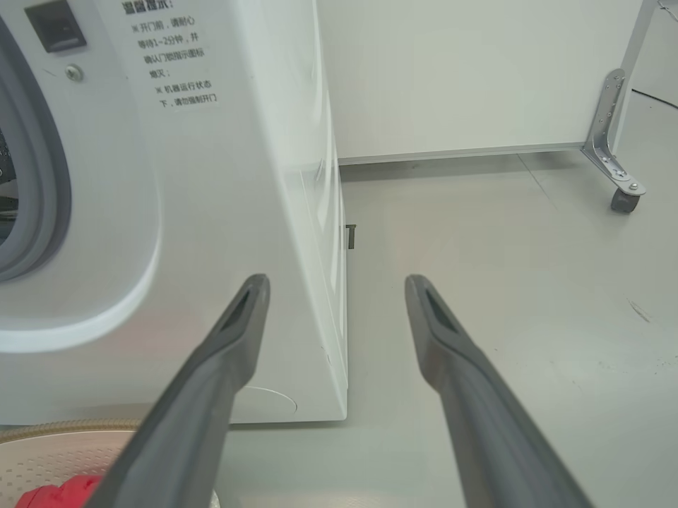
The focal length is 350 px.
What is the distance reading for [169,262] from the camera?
0.226 m

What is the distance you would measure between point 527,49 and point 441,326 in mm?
757

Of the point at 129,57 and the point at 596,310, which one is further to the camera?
the point at 596,310

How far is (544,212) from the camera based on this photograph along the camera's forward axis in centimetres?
72.3

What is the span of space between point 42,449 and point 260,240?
35.6 centimetres

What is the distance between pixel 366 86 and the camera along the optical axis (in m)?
0.707

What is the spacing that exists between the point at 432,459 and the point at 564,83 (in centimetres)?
71.9

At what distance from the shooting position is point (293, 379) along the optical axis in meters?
0.342

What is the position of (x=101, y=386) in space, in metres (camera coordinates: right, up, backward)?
(-0.250, -0.140, -0.351)

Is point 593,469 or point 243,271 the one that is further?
point 593,469

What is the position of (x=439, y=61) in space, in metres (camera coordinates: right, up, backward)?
(0.193, 0.369, -0.668)

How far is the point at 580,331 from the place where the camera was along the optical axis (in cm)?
51.6

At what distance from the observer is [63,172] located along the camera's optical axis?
0.656 feet

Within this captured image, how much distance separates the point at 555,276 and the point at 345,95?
0.524 m

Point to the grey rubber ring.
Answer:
[56,177]

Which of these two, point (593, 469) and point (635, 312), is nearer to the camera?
point (593, 469)

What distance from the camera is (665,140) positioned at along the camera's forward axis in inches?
35.12

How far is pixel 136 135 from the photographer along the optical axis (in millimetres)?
183
